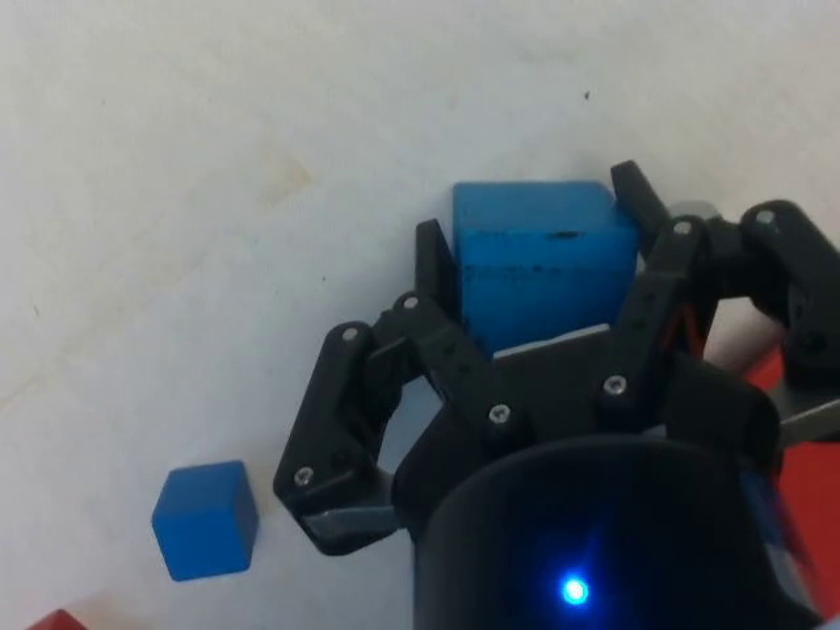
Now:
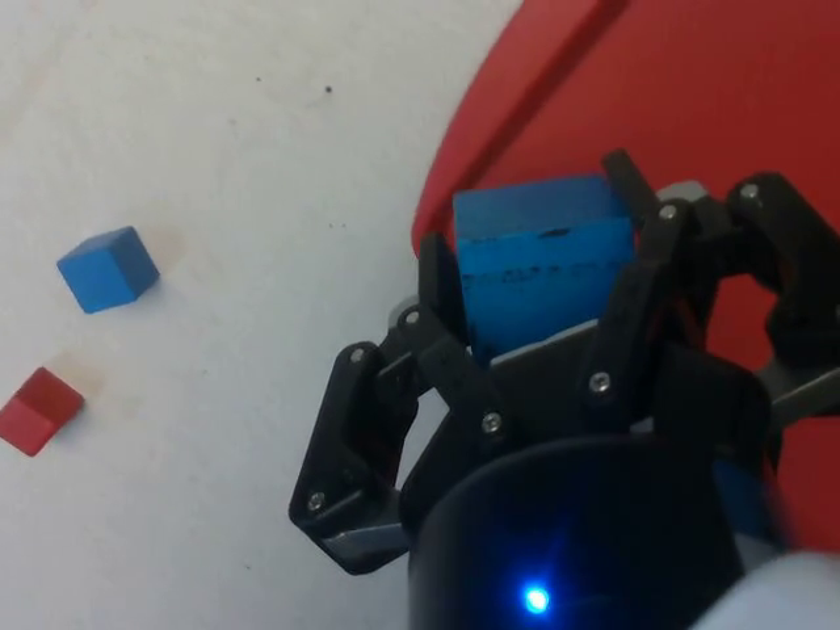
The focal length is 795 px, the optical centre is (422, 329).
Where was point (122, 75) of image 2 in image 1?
[287, 293]
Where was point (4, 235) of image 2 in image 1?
[58, 454]
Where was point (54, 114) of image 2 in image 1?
[178, 324]
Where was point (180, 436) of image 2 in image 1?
out of view
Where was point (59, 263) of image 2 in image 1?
[154, 518]
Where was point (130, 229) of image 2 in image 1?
[241, 466]
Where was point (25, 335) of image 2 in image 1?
[49, 572]
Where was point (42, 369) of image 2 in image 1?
[61, 614]
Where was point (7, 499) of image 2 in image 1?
out of view
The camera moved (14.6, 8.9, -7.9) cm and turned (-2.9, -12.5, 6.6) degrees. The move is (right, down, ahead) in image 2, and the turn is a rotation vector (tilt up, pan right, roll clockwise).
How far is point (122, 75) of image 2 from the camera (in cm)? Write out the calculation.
Same point in image 1: (287, 293)
Lens distortion: small
With the camera's turn undone = (287, 293) rotated by (2.9, 12.5, -6.6) degrees = (456, 259)
Shift in x = 456 - 122 = 334 px
Pixels from centre = 456 - 422 = 34 px
Depth = (focal length * move right - pixels from centre * move ahead) / shift = (795 * 14.6 - 34 * (-7.9)) / 334 = (11607 - (-268.6)) / 334 = 11875.6 / 334 = 35.6 cm
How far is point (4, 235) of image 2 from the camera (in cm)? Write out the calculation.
Same point in image 1: (58, 454)
Lens distortion: small
With the camera's turn undone = (58, 454) rotated by (2.9, 12.5, -6.6) degrees = (266, 434)
Shift in x = 266 - 4 = 262 px
Pixels from centre = 266 - 422 = -156 px
Depth = (focal length * move right - pixels from centre * move ahead) / shift = (795 * 14.6 - (-156) * (-7.9)) / 262 = (11607 - 1232.4) / 262 = 10374.6 / 262 = 39.6 cm
